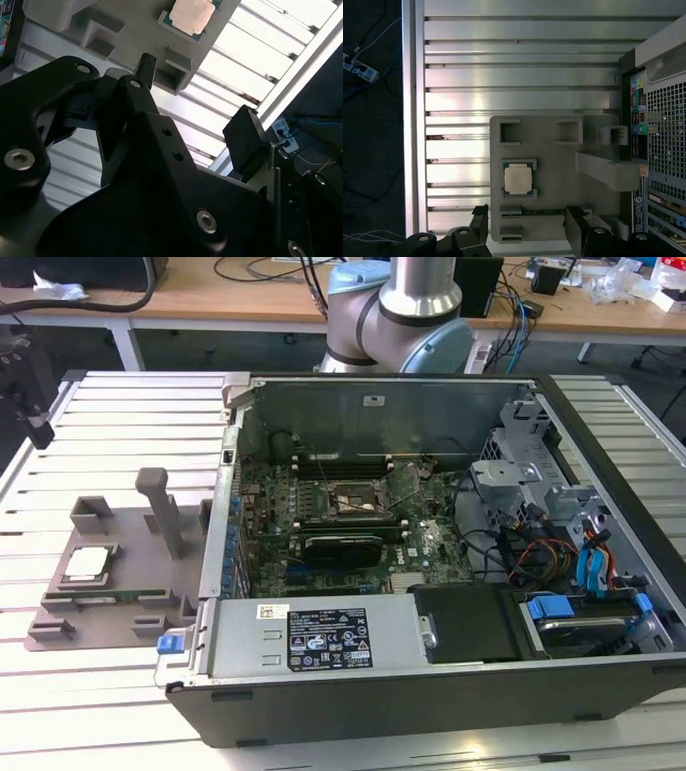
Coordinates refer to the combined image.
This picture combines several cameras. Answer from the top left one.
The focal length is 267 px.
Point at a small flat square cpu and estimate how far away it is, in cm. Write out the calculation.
Location: (191, 11)
Edge pixels: (174, 2), (208, 21)
Span in pixels = √((208 - 174)² + (21 - 2)²) = 39 px
Actual span ≈ 4.4 cm
Distance = focal length × actual span / span in pixels = 267 × 4.4 / 39 = 30.1 cm
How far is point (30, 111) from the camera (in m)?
0.073
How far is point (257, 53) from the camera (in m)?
0.347
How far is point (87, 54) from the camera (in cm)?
35.2
